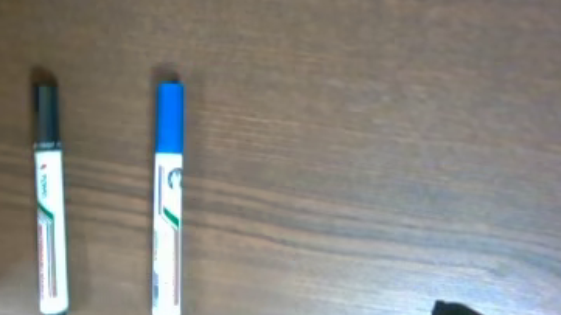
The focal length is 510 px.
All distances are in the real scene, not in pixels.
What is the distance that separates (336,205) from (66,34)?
18.3 centimetres

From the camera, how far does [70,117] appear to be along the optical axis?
0.279 metres

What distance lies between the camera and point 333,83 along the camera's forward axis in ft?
0.937

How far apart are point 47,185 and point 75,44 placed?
83 millimetres

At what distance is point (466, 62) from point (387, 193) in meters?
0.081

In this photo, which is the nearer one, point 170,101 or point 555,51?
point 170,101

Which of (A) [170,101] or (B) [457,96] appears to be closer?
(A) [170,101]

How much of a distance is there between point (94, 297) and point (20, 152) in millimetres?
97

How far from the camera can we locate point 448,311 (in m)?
0.096

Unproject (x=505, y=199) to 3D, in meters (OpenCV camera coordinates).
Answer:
(0.119, 0.022, 0.297)

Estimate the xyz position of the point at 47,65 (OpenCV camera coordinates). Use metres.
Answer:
(-0.136, -0.054, 0.275)

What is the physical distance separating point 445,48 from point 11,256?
0.905ft

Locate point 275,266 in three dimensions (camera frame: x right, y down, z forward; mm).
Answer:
(-4, 62, 293)

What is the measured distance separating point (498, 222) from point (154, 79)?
0.204 metres

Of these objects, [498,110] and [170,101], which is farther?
[498,110]

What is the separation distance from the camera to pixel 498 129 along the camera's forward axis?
0.293 metres

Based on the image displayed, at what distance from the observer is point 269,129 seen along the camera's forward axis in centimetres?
28.6

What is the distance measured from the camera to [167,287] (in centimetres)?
27.4

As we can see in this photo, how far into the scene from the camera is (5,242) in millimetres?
283

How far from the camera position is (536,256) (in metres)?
0.300

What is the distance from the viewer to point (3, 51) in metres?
0.273
